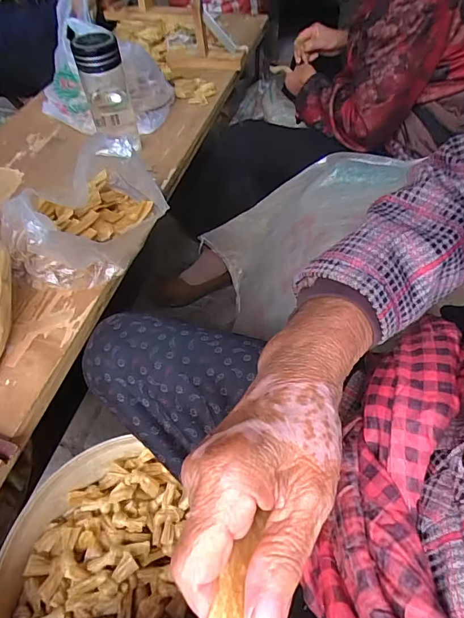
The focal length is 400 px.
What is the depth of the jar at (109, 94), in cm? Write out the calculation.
Edge pixels: (92, 32), (123, 156)
Actual size ≈ 20.5 cm
Size in pixels = √((123 - 92)² + (156 - 32)²) = 128 px
Distance from the camera = focal length · actual size / size in pixels = 400 · 20.5 / 128 = 64.1 cm
